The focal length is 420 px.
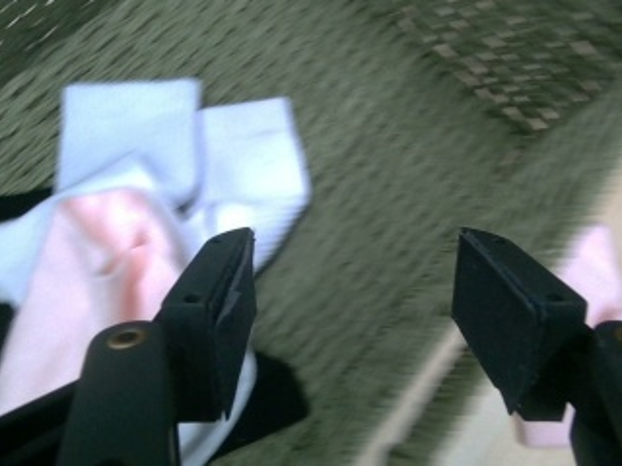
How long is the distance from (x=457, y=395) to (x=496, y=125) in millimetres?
203

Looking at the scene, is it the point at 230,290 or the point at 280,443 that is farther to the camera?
the point at 280,443

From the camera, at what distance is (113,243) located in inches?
6.95

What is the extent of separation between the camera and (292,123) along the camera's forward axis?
0.796ft

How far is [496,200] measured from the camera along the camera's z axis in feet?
0.760

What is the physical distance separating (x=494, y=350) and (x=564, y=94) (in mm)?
195

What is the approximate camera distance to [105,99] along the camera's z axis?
0.720ft

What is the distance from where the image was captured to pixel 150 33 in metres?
0.242

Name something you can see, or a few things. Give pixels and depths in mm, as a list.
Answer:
- pale socks (183, 166): 211 mm

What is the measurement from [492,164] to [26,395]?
10.28 inches

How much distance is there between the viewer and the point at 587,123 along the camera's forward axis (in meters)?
0.181

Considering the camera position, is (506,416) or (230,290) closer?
(230,290)

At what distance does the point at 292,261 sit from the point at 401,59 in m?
0.145

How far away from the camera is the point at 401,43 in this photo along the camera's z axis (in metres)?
0.266

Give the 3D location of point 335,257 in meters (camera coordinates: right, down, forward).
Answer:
(0.013, 0.013, 0.231)

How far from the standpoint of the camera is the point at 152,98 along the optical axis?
220mm

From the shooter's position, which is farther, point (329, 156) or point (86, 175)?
point (329, 156)

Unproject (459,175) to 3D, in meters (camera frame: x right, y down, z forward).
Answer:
(0.089, -0.034, 0.252)
